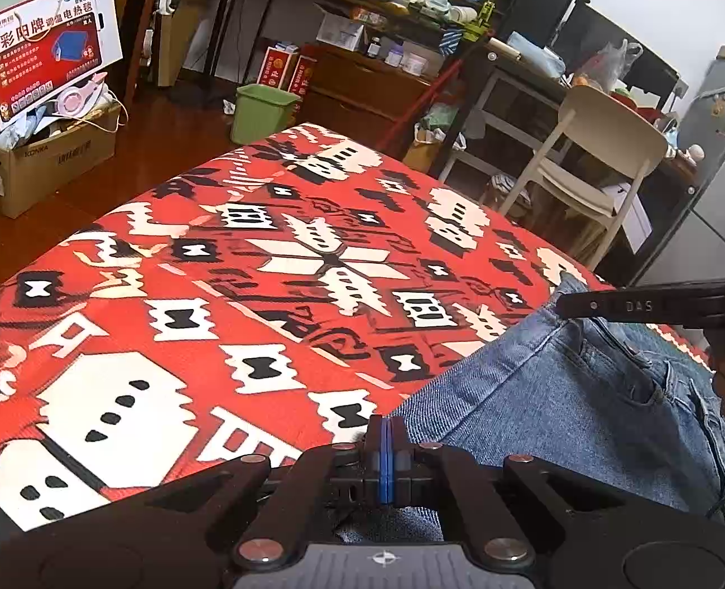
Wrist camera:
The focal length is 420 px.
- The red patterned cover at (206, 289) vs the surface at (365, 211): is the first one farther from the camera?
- nope
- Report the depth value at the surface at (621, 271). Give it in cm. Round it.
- roughly 153 cm
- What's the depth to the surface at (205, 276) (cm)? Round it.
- roughly 21 cm
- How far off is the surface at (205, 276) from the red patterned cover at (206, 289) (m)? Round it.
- roughly 0.01 m
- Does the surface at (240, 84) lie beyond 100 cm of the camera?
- yep
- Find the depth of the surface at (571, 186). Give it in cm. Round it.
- roughly 122 cm
